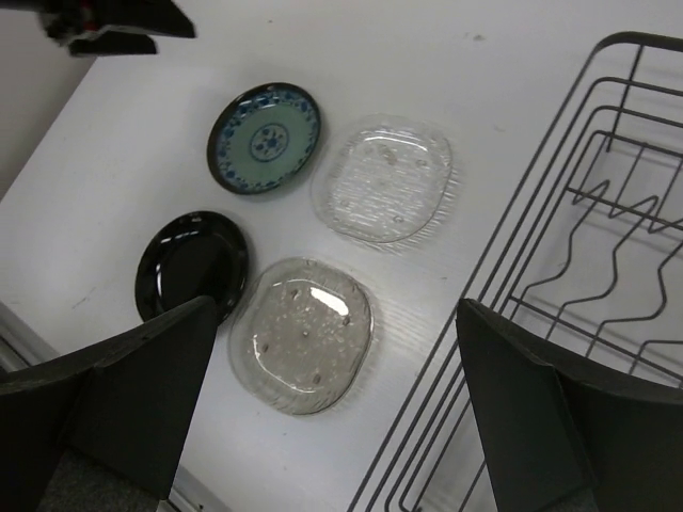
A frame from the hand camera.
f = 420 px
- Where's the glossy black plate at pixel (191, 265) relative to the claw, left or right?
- left
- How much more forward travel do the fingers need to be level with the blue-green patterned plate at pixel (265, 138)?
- roughly 35.1 centimeters
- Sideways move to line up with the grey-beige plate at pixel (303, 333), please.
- 4.2 centimeters to the left
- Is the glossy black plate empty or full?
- Empty
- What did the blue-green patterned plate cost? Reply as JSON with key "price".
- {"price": "can't tell from the photo"}
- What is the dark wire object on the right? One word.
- Rack
